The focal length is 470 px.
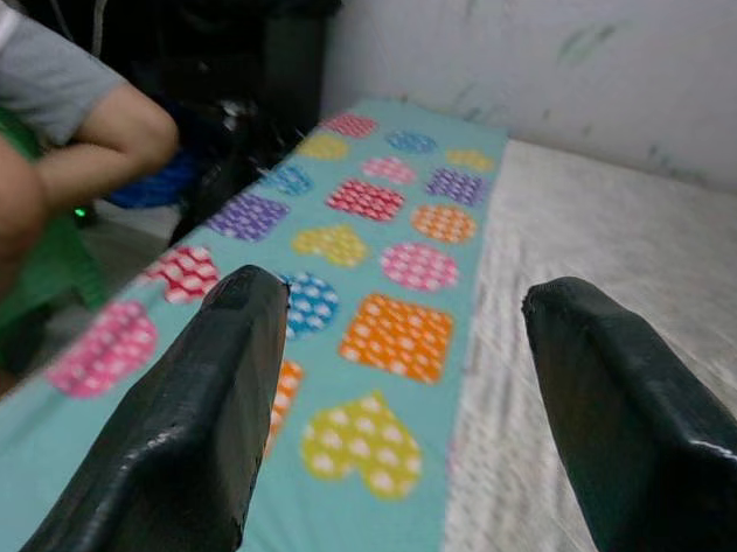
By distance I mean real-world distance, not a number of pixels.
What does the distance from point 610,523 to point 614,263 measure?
0.908 metres

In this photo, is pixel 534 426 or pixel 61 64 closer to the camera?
pixel 534 426

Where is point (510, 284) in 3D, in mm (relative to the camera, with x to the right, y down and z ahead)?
(231, 14, 774)

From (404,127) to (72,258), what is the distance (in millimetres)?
836

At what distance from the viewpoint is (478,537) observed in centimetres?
44.7

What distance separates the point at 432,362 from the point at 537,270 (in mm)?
318

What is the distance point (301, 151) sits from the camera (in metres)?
1.048

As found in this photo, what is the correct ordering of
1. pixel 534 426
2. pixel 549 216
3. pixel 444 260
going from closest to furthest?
pixel 534 426 < pixel 444 260 < pixel 549 216

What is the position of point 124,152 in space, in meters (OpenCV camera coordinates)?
(-0.460, -0.233, 0.899)

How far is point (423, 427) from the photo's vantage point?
1.735ft

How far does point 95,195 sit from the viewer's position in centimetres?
89.4

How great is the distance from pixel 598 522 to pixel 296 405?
0.482 m

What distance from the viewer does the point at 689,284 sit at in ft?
2.801

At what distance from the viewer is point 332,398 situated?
543mm

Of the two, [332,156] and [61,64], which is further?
[332,156]

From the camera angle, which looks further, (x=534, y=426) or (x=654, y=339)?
(x=534, y=426)

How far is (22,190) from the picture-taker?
0.638 metres

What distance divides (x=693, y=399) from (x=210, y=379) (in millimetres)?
62

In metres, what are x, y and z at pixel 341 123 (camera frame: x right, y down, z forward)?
(-0.067, -0.384, 1.198)

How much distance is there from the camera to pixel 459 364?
61.1 cm

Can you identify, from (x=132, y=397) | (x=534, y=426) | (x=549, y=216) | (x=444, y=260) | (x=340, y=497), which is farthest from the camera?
(x=549, y=216)

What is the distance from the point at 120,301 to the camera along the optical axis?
23.95 inches

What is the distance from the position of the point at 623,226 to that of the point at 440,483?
761 millimetres
